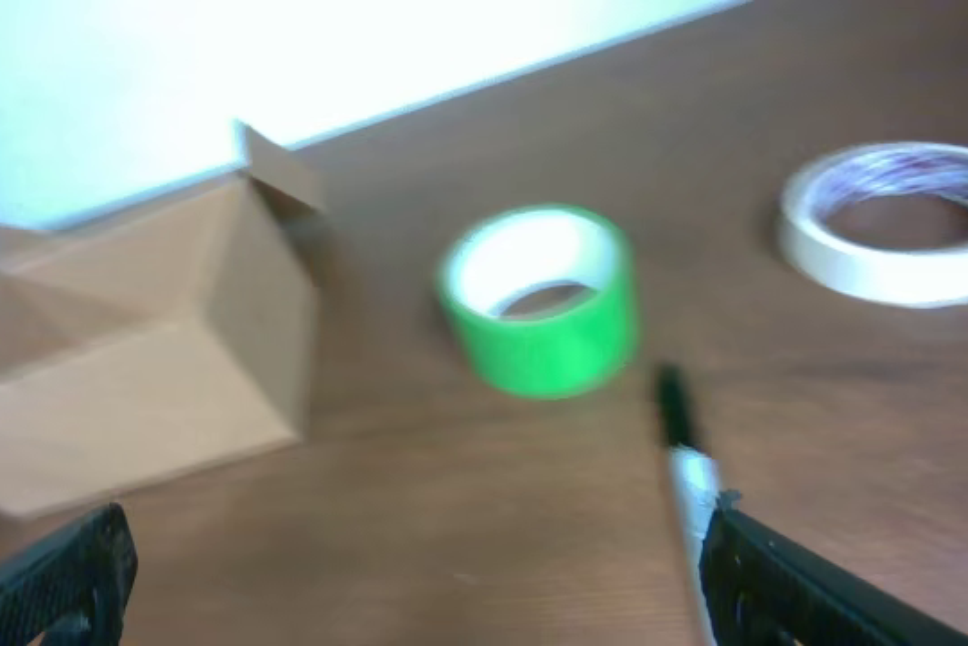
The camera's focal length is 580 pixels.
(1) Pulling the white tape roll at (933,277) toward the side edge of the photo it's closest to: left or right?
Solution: right
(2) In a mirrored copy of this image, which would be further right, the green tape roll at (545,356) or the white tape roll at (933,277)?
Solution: the green tape roll
